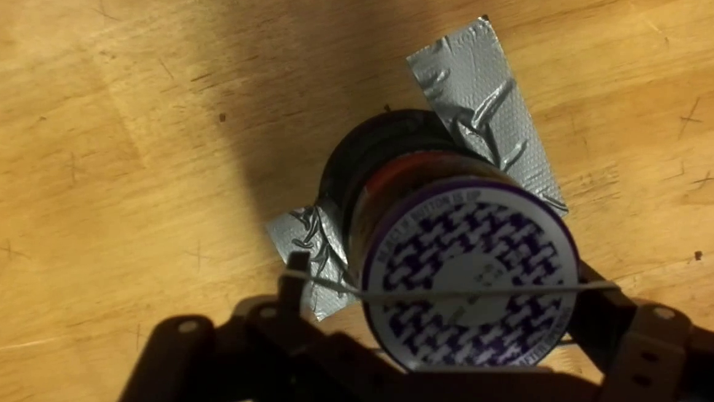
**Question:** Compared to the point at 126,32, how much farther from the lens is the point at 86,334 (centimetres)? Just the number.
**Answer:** 4.2

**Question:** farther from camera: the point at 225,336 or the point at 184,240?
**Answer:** point at 184,240

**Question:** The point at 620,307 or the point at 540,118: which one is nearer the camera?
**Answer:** point at 620,307

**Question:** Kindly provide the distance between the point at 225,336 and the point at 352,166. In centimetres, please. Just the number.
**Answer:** 14.2

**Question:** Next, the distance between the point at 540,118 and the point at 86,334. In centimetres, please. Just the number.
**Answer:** 30.4

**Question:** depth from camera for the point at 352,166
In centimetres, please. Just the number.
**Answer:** 24.0

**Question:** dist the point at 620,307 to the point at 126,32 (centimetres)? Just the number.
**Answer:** 25.4

